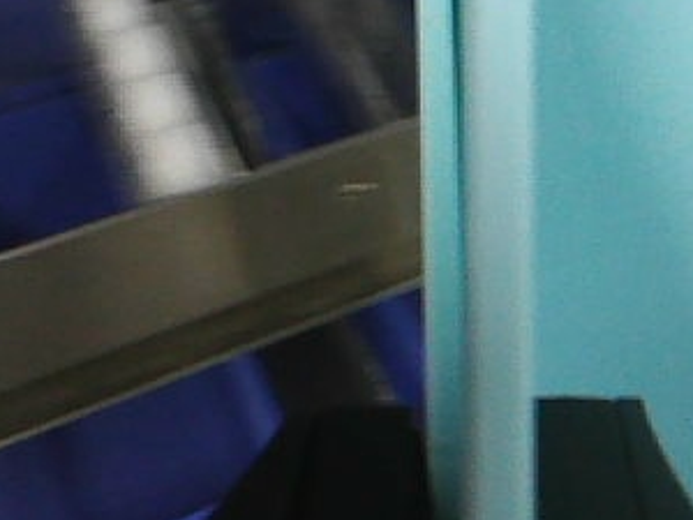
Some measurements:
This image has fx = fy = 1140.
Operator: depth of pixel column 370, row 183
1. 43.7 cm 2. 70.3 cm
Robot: 1. 43.7 cm
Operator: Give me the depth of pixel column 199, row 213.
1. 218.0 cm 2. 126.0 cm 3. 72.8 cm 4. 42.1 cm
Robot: 4. 42.1 cm
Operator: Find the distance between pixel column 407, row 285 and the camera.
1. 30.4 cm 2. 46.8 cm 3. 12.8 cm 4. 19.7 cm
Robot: 2. 46.8 cm
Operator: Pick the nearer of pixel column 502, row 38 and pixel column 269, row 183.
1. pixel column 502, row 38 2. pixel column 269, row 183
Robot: 1. pixel column 502, row 38
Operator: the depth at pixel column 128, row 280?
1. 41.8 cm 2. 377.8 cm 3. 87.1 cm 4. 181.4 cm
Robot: 1. 41.8 cm
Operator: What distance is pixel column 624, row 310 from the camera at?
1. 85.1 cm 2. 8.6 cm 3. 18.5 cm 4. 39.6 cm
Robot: 3. 18.5 cm
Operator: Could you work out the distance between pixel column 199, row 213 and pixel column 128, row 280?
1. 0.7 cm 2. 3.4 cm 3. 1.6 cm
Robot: 2. 3.4 cm
